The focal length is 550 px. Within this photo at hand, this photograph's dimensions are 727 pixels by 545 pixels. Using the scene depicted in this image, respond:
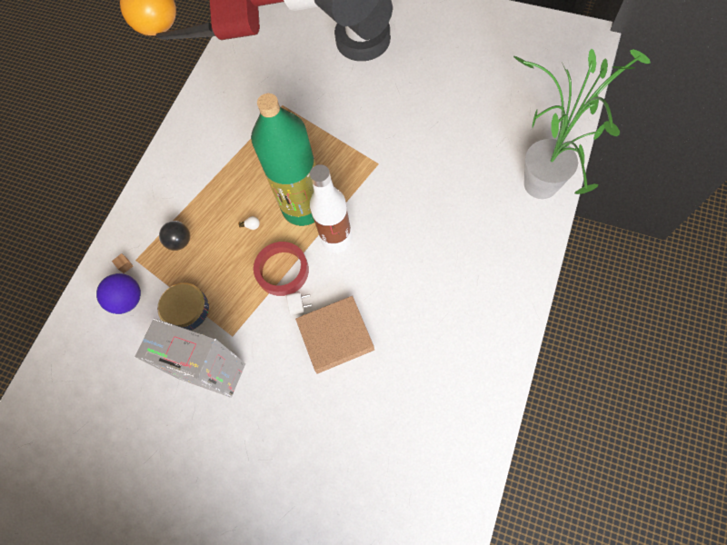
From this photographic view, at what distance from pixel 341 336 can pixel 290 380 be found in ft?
0.38

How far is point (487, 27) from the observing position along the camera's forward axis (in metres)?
1.22

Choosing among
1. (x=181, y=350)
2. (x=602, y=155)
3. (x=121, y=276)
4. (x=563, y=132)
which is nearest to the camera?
(x=181, y=350)

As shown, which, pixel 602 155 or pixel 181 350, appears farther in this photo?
pixel 602 155

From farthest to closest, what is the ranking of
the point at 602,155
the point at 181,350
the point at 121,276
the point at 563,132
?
1. the point at 602,155
2. the point at 121,276
3. the point at 563,132
4. the point at 181,350

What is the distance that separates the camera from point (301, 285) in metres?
1.01

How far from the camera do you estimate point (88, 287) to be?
3.436 ft

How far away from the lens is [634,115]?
4.537 ft

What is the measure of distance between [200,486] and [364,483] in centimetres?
26.9

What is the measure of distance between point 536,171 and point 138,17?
27.07 inches

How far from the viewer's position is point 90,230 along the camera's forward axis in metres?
1.99

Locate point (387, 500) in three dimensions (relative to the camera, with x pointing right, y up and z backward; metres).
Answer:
(0.038, -0.360, -0.875)

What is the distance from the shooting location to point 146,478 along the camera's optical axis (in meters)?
0.91

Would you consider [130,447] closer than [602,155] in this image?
Yes

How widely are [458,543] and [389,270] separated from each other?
46.4cm

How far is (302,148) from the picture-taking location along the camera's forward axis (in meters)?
0.86

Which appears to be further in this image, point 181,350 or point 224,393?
point 224,393

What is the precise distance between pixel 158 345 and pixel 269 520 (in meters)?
0.33

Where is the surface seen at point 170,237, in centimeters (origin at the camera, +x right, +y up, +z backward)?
(-35.4, 6.4, -101.6)

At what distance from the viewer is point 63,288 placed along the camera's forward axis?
190.8 centimetres

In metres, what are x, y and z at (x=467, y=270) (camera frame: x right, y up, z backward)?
(0.190, 0.004, -1.010)

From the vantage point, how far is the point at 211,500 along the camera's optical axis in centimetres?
89.2

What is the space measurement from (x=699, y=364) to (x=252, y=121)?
1476mm
